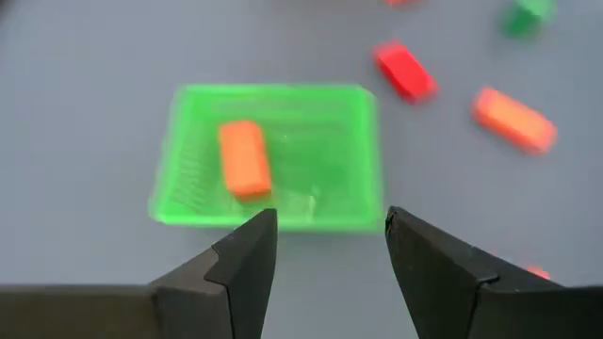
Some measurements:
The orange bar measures 0.04 metres across.
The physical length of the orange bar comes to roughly 0.07 metres.
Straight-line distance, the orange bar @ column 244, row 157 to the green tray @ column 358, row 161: 0.09 metres.
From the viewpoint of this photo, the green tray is 0.24 metres away.
